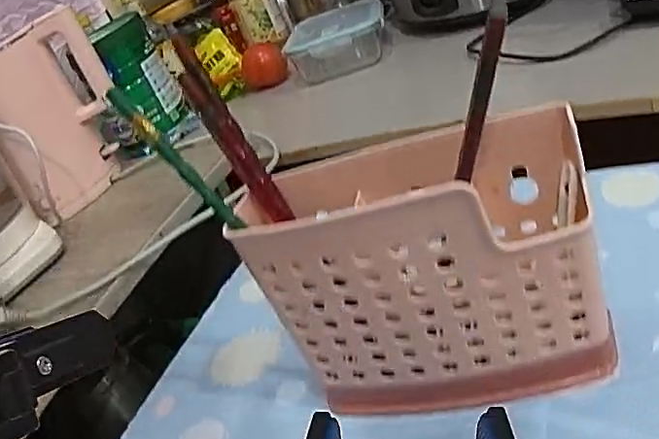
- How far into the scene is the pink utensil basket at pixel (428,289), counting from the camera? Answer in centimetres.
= 30.4
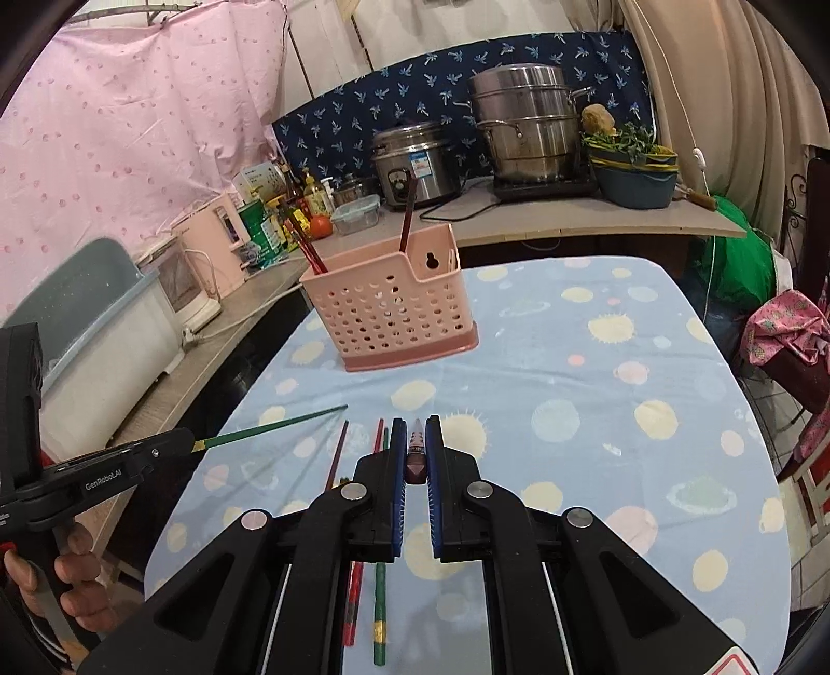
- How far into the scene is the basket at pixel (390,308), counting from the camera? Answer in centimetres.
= 37.0
